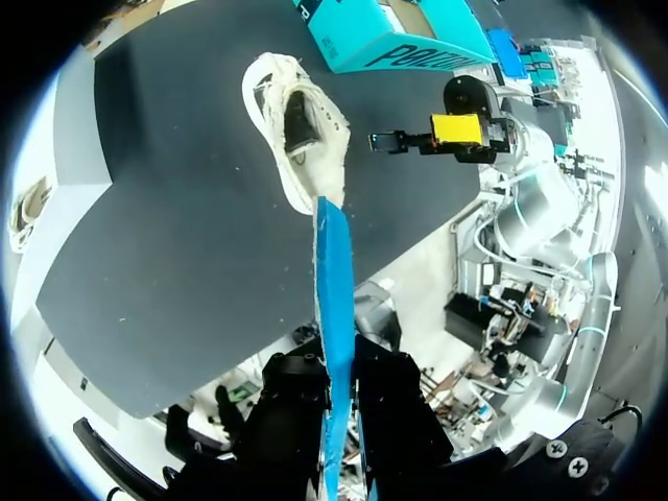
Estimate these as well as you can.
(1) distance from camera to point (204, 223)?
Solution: Approximately 26.8 centimeters.
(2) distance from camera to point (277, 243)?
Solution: Approximately 33.5 centimeters.
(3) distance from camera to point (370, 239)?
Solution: Approximately 43.2 centimeters.
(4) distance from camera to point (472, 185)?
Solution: Approximately 60.7 centimeters.
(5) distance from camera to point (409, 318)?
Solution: Approximately 192.7 centimeters.
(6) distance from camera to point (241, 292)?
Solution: Approximately 32.5 centimeters.
